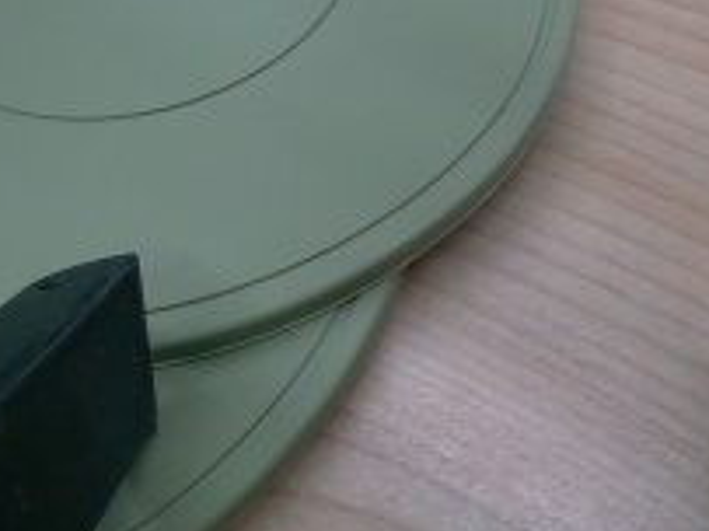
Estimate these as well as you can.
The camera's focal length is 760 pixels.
Q1. closer one? pixel 413,501 / pixel 550,127
A1. pixel 413,501

Q2. Compute the depth of pixel 232,417 in camera coordinates. (in mm) A rough figure will do. Just the number.
A2. 94

Q3. hey which is further back, pixel 658,434 or pixel 518,193
A3. pixel 518,193

Q4. I want to know how far pixel 347,40 is from the camera. (in mm) A rough figure will do. Just the number.
A4. 115

